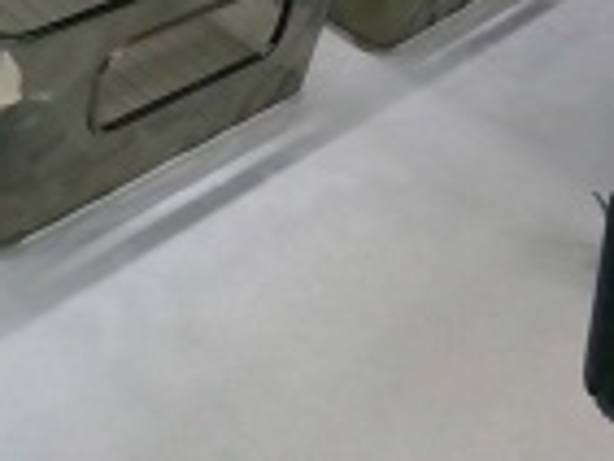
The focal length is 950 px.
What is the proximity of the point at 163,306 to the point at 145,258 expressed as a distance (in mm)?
18

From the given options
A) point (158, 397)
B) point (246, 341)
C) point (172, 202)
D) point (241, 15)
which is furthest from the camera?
point (241, 15)

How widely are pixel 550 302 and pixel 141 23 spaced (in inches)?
6.21

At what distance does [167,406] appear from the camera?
0.806ft

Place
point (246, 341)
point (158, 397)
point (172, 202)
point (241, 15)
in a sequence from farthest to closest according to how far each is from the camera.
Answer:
point (241, 15), point (172, 202), point (246, 341), point (158, 397)

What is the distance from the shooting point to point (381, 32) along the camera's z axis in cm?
38.6

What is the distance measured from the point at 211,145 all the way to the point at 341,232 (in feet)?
0.178

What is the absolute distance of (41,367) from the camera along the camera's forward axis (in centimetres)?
24.3

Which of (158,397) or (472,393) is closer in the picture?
(158,397)

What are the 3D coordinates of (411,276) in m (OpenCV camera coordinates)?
(0.031, 0.014, 0.304)

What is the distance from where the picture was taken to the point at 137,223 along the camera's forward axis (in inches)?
11.32

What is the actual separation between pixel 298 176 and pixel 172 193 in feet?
0.152

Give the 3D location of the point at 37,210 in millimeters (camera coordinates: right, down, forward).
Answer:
(-78, -6, 265)

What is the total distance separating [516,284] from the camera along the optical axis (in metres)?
0.314

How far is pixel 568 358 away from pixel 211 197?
0.118 m

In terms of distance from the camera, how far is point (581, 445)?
0.275 metres

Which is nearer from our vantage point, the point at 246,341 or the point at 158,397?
the point at 158,397

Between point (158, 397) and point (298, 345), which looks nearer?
point (158, 397)

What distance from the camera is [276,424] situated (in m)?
0.251

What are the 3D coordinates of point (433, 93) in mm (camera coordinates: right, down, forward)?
(48, -54, 380)

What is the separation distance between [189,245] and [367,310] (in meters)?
0.057

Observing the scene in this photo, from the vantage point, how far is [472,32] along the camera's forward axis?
422 mm

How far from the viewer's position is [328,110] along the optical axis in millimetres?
354
